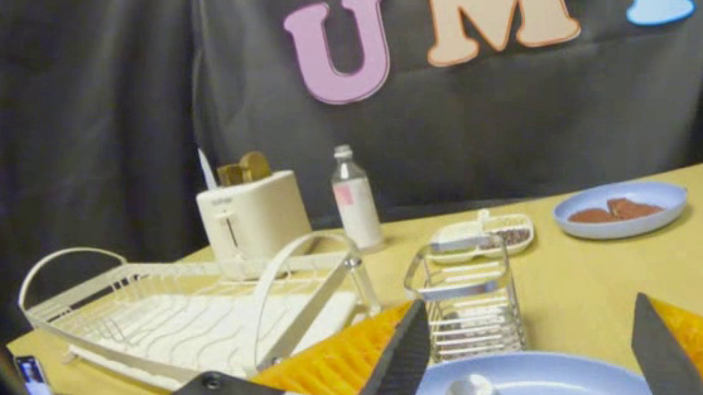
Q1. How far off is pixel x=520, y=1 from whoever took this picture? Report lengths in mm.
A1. 801

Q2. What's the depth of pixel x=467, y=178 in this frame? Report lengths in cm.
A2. 98.5

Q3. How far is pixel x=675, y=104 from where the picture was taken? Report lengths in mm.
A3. 640

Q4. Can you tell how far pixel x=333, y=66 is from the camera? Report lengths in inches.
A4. 41.7

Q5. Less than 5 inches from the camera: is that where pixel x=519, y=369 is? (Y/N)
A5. N

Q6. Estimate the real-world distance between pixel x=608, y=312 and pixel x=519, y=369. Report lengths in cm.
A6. 13.3

